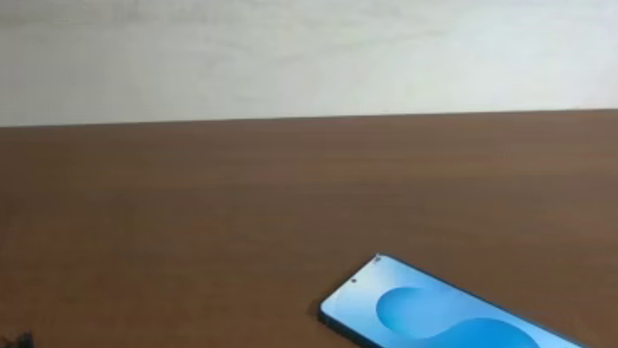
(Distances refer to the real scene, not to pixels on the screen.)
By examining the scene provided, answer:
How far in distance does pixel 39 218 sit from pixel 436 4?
44.0 centimetres

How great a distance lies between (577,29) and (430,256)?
1.160ft

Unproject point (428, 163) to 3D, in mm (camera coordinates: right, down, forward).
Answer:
(116, -10, 533)

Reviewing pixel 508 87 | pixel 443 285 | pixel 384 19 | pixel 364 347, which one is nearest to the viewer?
pixel 364 347

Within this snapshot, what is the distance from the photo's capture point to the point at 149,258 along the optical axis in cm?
40.5

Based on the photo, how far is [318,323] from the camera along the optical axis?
1.126ft

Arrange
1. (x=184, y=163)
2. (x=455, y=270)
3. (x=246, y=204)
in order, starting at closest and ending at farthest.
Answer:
1. (x=455, y=270)
2. (x=246, y=204)
3. (x=184, y=163)

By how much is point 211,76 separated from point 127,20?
10.4 centimetres

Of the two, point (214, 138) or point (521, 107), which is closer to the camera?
point (214, 138)

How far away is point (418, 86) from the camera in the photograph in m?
0.621

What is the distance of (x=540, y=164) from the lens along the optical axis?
526mm

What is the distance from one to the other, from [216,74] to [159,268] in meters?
0.280

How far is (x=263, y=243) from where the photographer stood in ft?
1.375

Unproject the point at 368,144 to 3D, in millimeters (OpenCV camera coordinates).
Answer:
(61, -30, 569)

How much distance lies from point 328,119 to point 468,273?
0.291m

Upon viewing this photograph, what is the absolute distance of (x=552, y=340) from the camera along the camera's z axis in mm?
316

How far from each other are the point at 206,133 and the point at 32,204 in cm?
19.6

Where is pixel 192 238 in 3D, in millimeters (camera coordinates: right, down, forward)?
(-92, 51, 427)

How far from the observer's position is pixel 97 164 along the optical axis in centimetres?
53.9

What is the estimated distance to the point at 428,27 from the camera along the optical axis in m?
0.589

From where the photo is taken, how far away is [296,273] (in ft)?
1.272

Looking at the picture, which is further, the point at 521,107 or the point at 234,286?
the point at 521,107

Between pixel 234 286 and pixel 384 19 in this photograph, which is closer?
pixel 234 286
